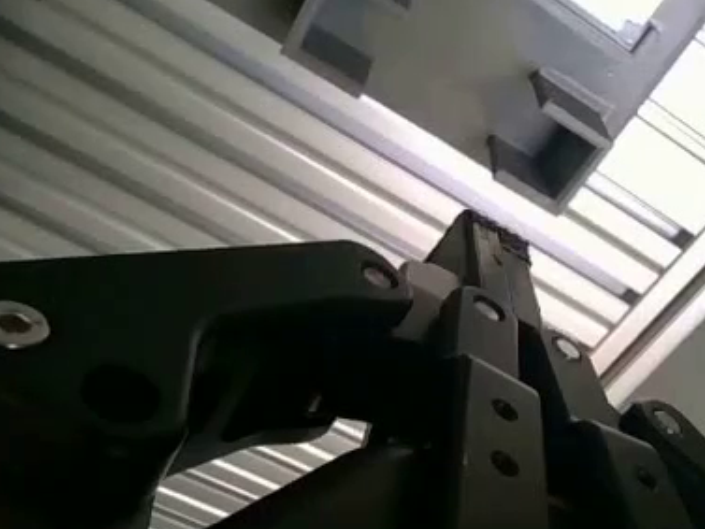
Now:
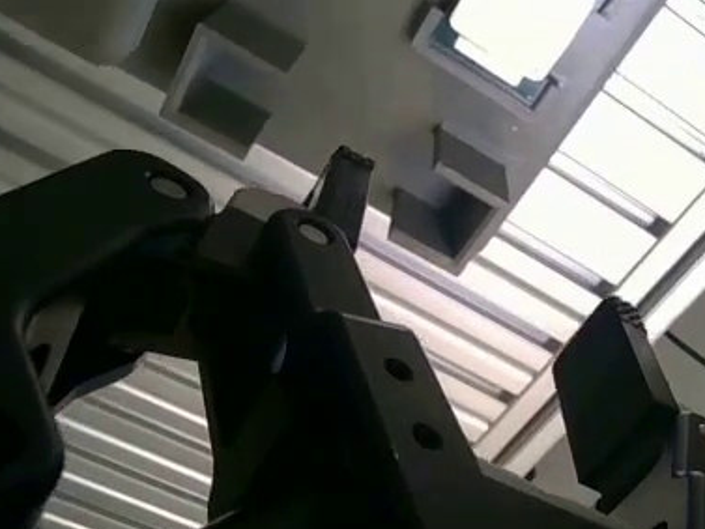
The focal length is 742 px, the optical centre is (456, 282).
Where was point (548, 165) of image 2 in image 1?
[637, 113]
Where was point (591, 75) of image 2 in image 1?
[687, 22]
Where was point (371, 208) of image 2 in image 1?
[466, 158]
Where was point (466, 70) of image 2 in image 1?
[570, 14]
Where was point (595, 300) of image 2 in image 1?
[674, 251]
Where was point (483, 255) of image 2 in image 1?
[571, 205]
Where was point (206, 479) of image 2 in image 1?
hidden
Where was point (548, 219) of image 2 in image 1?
[634, 169]
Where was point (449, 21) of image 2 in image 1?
out of view
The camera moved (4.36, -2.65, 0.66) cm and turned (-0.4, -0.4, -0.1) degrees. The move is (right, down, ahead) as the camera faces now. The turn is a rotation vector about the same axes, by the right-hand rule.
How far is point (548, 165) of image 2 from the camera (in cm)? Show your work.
Same point in image 1: (637, 113)
Lens distortion: small
With the camera's turn undone = (637, 113) rotated by (0.4, 0.4, 0.1) degrees = (643, 108)
Disparity in x = 643 − 548 = 95 px
Pixels from centre = 643 − 456 = 187 px
Depth = (focal length × move right − pixels from centre × move ahead) ÷ disparity = (742 × 4.36 − 187 × 0.66) ÷ 95 = (3235.12 − 123.42) ÷ 95 = 3111.7 ÷ 95 = 32.8 cm
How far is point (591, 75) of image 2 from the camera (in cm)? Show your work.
Same point in image 1: (687, 22)
Lens distortion: small
With the camera's turn undone = (687, 22) rotated by (0.4, 0.4, 0.1) degrees = (694, 16)
Disparity in x = 694 − 591 = 103 px
Pixels from centre = 694 − 456 = 238 px
Depth = (focal length × move right − pixels from centre × move ahead) ÷ disparity = (742 × 4.36 − 238 × 0.66) ÷ 103 = (3235.12 − 157.08) ÷ 103 = 3078.04 ÷ 103 = 29.9 cm
